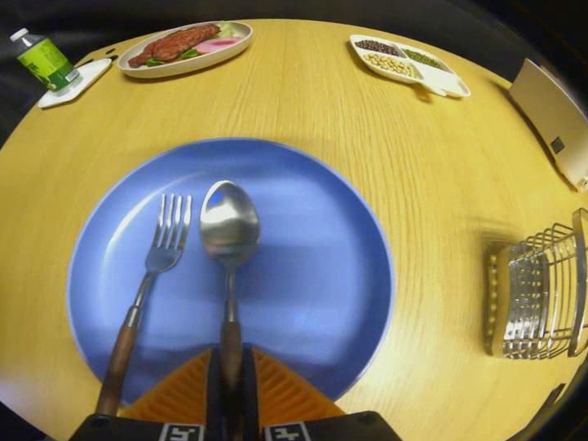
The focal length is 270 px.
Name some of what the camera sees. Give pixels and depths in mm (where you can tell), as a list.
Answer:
- divided white tray [410,65]
- blue plate [327,273]: 161 mm
- oval dish [185,49]
- wire cutlery holder [543,293]
- fork [165,256]: 159 mm
- spoon [229,273]: 157 mm

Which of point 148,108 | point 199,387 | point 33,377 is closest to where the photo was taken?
point 199,387

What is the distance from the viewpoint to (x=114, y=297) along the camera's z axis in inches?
5.68

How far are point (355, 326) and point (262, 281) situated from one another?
0.065m

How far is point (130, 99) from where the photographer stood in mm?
255

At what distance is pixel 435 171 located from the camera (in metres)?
0.206

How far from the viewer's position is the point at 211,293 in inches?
6.10

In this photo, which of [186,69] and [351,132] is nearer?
[351,132]

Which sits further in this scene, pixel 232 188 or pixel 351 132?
pixel 351 132

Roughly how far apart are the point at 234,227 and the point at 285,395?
0.386 ft

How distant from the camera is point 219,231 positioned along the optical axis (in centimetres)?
16.7

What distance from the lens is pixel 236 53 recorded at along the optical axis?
27.9 centimetres

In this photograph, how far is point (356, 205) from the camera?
0.165m

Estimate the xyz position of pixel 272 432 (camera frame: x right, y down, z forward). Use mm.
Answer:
(-2, 71, 55)

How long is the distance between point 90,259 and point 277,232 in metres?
0.133

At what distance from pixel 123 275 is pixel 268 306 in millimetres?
103

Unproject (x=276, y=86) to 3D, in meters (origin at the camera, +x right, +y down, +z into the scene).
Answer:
(-0.010, -0.164, 0.253)

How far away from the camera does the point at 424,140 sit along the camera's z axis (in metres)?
0.222
